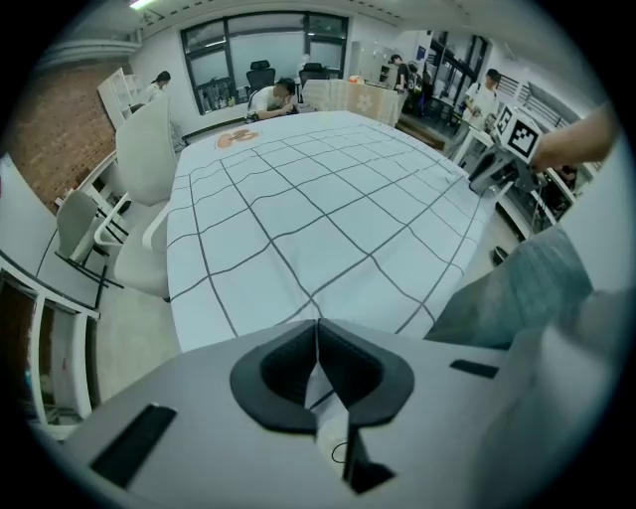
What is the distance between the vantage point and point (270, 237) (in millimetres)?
143

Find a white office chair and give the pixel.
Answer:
(139,165)

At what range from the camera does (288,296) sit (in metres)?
0.11

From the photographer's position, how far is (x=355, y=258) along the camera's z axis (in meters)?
0.13

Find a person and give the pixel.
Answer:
[273,96]

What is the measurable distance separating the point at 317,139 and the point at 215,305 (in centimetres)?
34.8

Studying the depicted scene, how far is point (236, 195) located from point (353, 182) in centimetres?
16.1

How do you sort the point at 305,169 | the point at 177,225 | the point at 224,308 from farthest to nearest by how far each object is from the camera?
the point at 305,169
the point at 177,225
the point at 224,308

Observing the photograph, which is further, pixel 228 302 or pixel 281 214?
pixel 281 214

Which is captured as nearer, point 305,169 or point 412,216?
point 412,216

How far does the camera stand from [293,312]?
0.11m

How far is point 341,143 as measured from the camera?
27.5 cm

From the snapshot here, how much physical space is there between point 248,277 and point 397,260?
137 mm

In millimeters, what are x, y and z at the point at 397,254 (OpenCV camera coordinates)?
(82, 5, 138)

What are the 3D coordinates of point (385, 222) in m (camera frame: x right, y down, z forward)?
(0.079, -0.031, 0.160)

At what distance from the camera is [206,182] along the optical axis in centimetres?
19.7

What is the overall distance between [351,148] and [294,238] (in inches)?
9.59

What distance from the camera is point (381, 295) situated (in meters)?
0.12

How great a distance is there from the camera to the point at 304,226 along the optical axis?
0.499 feet

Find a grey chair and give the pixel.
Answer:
(79, 224)
